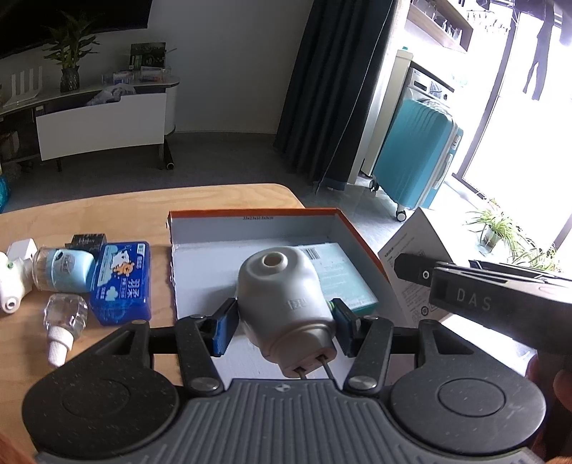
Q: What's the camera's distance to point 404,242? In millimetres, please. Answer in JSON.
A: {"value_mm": 179}
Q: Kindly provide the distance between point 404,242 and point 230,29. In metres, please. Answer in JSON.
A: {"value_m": 1.498}
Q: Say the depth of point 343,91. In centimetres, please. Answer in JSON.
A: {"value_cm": 104.7}
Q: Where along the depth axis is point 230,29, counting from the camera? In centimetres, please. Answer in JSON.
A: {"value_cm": 106.2}
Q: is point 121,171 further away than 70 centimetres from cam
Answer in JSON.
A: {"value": true}
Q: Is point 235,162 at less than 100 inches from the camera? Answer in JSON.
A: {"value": true}
